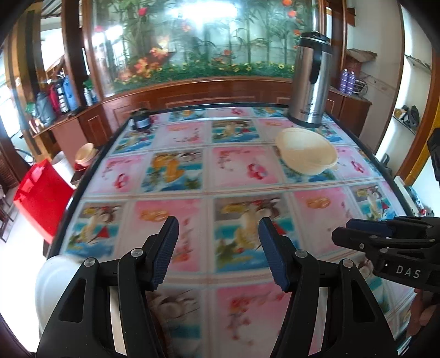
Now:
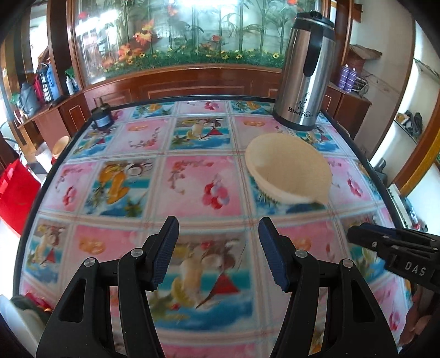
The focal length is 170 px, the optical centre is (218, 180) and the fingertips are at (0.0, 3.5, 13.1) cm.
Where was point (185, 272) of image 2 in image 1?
[245, 222]
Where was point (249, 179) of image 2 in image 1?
[279, 161]
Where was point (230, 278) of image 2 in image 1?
[279, 224]
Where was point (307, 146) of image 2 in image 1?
[317, 136]
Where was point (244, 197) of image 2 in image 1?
[277, 171]
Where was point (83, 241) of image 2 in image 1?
[144, 213]
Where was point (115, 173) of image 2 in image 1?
[167, 160]
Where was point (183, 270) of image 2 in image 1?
[243, 221]
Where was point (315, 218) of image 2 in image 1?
[330, 185]
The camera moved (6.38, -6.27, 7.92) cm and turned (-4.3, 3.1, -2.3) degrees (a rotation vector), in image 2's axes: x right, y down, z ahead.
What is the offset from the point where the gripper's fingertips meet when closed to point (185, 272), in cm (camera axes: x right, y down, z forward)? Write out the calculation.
In image 1: (245, 222)
Lens distortion: too large to triangulate
Estimated depth ≈ 17.9 cm
Right of the camera ≈ -3.9 cm
Down from the camera ≈ 11.0 cm
Offset = (right, down, depth) - fingertips = (-3.9, 11.0, 17.9) - (0.0, 3.5, 13.1) = (-3.9, 7.5, 4.8) cm
Is that point where the fingertips would close? no
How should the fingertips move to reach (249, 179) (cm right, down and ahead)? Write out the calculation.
In image 1: (279, 161)
Lens distortion: too large to triangulate
Estimated depth ≈ 27.4 cm
Right of the camera ≈ 5.2 cm
Down from the camera ≈ -0.1 cm
Offset = (right, down, depth) - fingertips = (5.2, -0.1, 27.4) - (0.0, 3.5, 13.1) = (5.2, -3.6, 14.3) cm
Is that point where the fingertips would close? no
